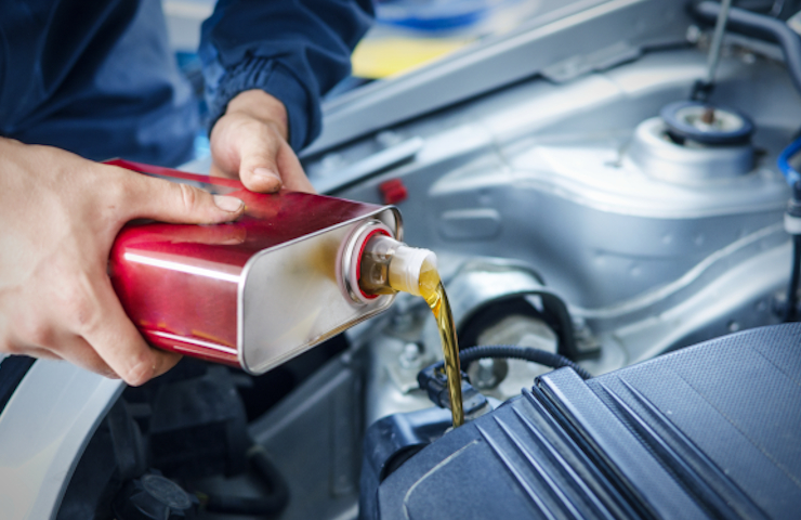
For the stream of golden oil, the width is 0.8 cm.
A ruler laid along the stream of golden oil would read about 9.7 cm.
